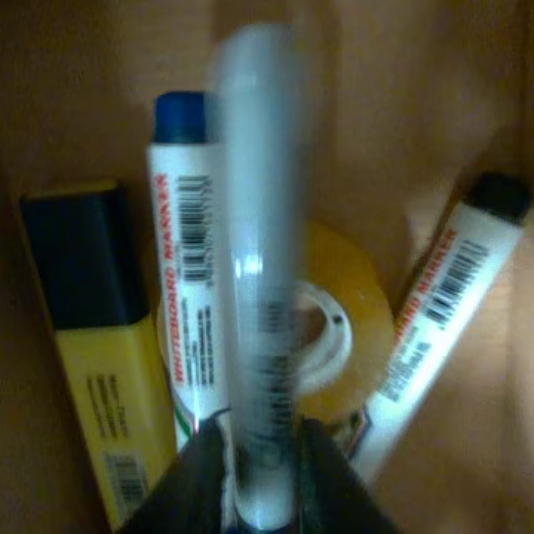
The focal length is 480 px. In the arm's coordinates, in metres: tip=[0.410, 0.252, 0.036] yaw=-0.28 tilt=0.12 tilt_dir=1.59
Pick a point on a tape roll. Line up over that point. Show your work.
Tape roll: at (343, 355)
Where the gripper would land: (263, 441)
Offset right in the picture: about 0.018 m
Offset up in the picture: about 0.005 m
Picture right, in the arm's axes = (cos(yaw), sin(yaw)) = (cos(-0.28), sin(-0.28)) = (0.961, -0.276)
Picture up, in the arm's axes = (-sin(yaw), cos(yaw)) = (0.276, 0.961)
Move = offset right * picture right + offset up * picture up = 0.018 * (0.961, -0.276) + 0.005 * (0.276, 0.961) = (0.019, 0.000) m
Target = tip + move = (0.410, 0.252) + (0.019, 0.000) = (0.429, 0.252) m
Length of the move = sqrt(0.019^2 + 0.000^2) = 0.019 m
Lined up before the move (within 0.02 m)? 0.019 < 0.02, so yes
